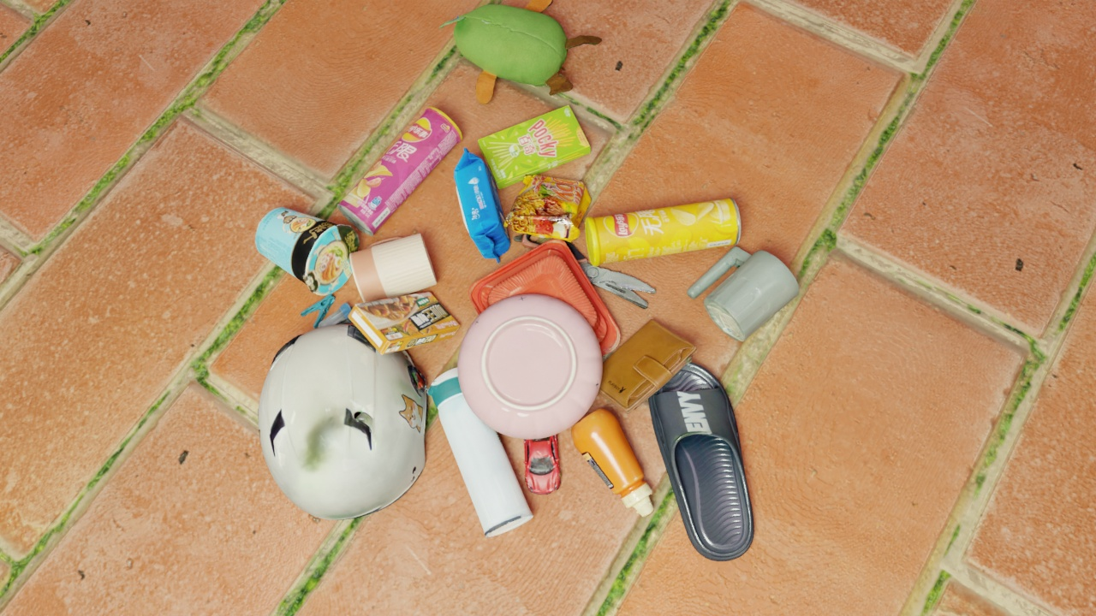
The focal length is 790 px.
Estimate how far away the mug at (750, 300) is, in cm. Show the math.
Opposite edges: (713, 321), (780, 259)
Real span across the view ≈ 12.7 cm
Apparent span = sqrt((780 - 713)^2 + (321 - 259)^2) = 91 px
Distance = focal length * real span / apparent span = 790 * 12.7 / 91 = 110.3 cm
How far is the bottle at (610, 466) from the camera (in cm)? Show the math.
Opposite edges: (590, 412), (643, 516)
Real span across the view ≈ 15.2 cm
Apparent span = sqrt((643 - 590)^2 + (516 - 412)^2) = 117 px
Distance = focal length * real span / apparent span = 790 * 15.2 / 117 = 102.6 cm
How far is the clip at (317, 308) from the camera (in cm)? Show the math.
Opposite edges: (300, 315), (334, 297)
Real span across the view ≈ 5.7 cm
Apparent span = sqrt((334 - 300)^2 + (315 - 297)^2) = 38 px
Distance = focal length * real span / apparent span = 790 * 5.7 / 38 = 118.5 cm
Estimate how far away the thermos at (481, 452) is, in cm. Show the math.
Opposite edges: (447, 371), (511, 530)
Real span across the view ≈ 22.8 cm
Apparent span = sqrt((511 - 447)^2 + (530 - 371)^2) = 171 px
Distance = focal length * real span / apparent span = 790 * 22.8 / 171 = 105.3 cm
